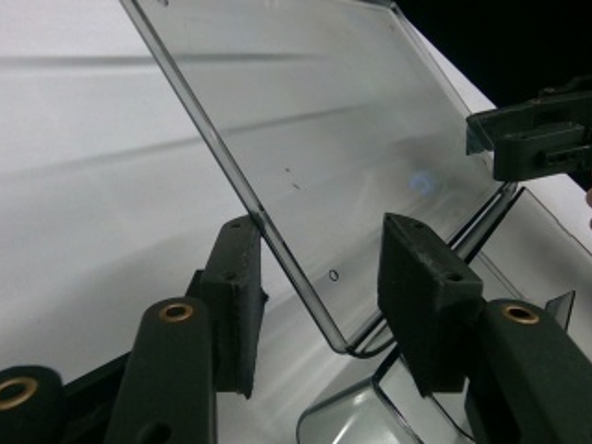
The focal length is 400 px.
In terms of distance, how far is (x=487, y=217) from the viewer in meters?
0.177

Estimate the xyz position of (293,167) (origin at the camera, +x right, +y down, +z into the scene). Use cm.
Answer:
(-0.2, -2.7, 20.0)

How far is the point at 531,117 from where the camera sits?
22.8cm

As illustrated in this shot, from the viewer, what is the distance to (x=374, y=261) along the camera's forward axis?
187mm

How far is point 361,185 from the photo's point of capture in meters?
0.220

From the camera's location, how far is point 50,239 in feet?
0.387

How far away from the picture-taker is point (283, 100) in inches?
9.09

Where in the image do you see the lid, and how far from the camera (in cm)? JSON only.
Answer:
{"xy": [339, 139], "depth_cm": 23.9}

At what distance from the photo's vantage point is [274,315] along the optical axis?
0.471 feet

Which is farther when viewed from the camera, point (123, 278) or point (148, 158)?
point (148, 158)

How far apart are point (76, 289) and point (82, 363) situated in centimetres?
2.2

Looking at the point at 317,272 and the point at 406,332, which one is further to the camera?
the point at 317,272

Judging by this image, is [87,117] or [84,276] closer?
[84,276]

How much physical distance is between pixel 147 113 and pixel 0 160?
0.200ft

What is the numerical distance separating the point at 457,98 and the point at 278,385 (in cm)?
37.7

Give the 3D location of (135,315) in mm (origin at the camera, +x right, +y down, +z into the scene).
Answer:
(-48, 28, 118)

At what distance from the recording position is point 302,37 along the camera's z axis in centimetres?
30.0

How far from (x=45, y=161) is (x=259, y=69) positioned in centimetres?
14.0
